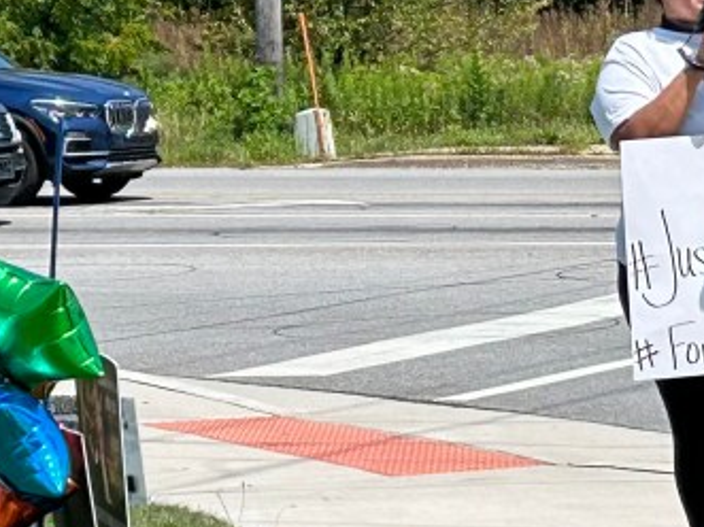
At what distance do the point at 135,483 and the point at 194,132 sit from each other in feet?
78.1

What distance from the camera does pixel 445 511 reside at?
29.1ft

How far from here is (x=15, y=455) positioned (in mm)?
6157

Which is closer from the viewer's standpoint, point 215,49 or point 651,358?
point 651,358

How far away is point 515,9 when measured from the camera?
40.2 metres

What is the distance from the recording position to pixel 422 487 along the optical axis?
936 centimetres

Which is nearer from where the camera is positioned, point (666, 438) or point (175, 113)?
point (666, 438)

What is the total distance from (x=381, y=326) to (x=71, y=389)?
11.5 feet

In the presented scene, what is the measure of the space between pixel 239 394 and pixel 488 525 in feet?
12.0

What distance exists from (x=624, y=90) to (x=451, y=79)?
83.7 ft

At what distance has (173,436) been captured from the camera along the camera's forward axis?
35.4 feet

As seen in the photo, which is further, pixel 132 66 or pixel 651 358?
pixel 132 66

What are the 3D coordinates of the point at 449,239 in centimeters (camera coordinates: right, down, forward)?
(70, -17, 1893)

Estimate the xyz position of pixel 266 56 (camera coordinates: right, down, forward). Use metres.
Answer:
(-1.00, -2.44, 31.30)

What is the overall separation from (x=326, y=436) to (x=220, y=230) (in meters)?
9.48

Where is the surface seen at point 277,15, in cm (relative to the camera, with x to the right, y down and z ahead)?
(-86, -286, 3066)

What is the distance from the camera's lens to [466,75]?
3217cm

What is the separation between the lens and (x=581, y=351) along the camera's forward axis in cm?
1313

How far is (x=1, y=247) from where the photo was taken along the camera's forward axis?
62.7ft

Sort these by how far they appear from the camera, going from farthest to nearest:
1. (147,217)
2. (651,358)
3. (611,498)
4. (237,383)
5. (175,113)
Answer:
(175,113)
(147,217)
(237,383)
(611,498)
(651,358)

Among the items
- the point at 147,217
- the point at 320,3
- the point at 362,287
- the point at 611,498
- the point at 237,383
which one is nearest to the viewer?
the point at 611,498

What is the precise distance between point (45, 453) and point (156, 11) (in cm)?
3601

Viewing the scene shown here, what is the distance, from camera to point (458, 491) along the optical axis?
926cm
